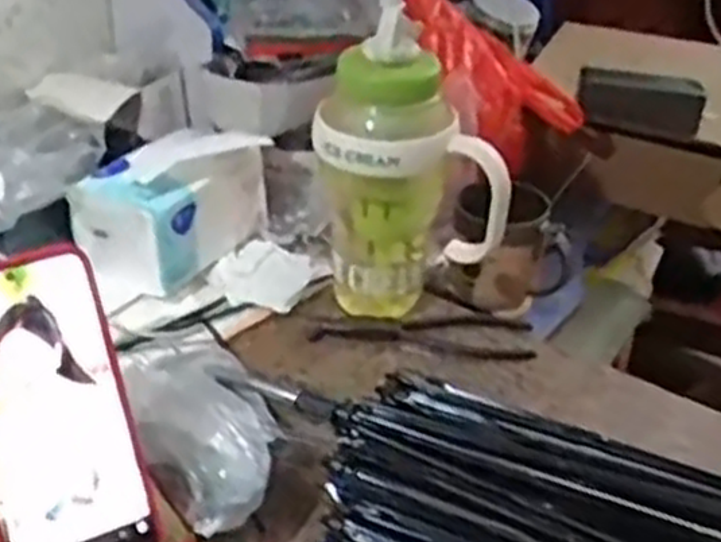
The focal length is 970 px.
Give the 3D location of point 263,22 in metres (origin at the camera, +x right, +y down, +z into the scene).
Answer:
(-0.087, -0.222, 0.867)

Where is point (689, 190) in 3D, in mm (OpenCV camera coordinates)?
(355, -87, 1065)

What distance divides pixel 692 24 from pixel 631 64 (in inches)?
19.07

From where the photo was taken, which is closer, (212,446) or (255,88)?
(212,446)

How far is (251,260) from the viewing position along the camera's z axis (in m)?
0.81

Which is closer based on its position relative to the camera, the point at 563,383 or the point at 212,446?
the point at 212,446

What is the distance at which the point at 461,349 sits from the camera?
0.77 m

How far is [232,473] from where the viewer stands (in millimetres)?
547

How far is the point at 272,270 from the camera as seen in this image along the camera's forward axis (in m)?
0.81

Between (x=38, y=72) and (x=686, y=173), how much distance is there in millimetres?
672

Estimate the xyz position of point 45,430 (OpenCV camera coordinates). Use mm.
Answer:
(-153, 78, 470)

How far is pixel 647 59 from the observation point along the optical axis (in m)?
1.31

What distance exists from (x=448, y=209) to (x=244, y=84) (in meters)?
0.22

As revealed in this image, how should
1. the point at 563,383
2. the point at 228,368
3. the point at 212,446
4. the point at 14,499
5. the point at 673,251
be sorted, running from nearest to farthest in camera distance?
the point at 14,499 < the point at 212,446 < the point at 228,368 < the point at 563,383 < the point at 673,251

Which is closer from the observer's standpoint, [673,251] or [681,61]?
[681,61]

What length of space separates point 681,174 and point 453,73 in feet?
0.98

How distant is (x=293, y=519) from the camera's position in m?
0.60

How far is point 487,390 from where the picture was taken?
2.457ft

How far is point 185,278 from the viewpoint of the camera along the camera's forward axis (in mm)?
788

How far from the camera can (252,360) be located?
75.7cm

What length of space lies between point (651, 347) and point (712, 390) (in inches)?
4.98

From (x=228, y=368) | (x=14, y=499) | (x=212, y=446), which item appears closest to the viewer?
(x=14, y=499)

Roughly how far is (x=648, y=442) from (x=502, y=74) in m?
0.45
